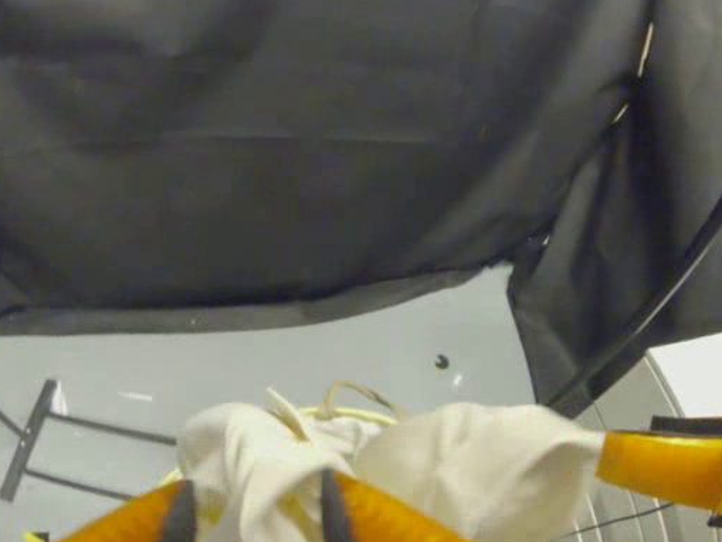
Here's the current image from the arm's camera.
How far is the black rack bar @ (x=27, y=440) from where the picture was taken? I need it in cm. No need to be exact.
Around 78 centimeters.
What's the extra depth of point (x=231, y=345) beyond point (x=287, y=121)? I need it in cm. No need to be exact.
Close to 35 centimeters.
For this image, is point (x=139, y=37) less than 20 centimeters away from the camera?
no
